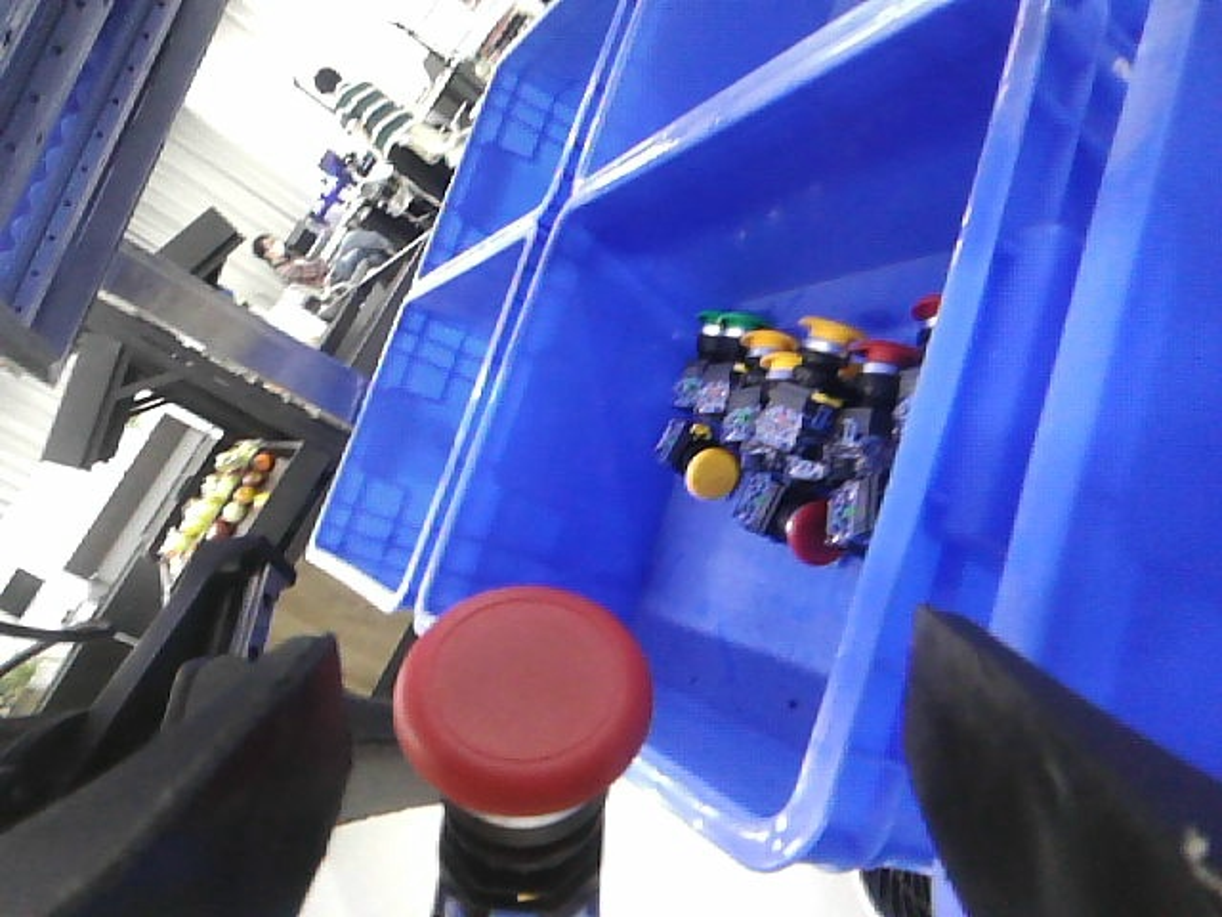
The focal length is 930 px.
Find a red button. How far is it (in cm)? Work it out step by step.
Pixel: (524, 696)
Edge pixels: (439, 788), (611, 615)
Span in pixels = sqrt((611 - 439)^2 + (788 - 615)^2) = 244 px
Actual span ≈ 3.6 cm
Distance from the camera = focal length * actual span / span in pixels = 930 * 3.6 / 244 = 13.7 cm
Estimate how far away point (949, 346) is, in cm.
28.4
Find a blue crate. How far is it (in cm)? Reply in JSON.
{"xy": [909, 180], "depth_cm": 48.5}
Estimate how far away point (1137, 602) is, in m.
0.230
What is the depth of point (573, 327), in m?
0.685
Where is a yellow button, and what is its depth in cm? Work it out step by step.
Pixel: (711, 478)
Edge pixels: (713, 447), (713, 499)
Span in pixels = 499 - 447 = 52 px
Actual span ≈ 3.5 cm
Distance from the camera = focal length * actual span / span in pixels = 930 * 3.5 / 52 = 62.6 cm
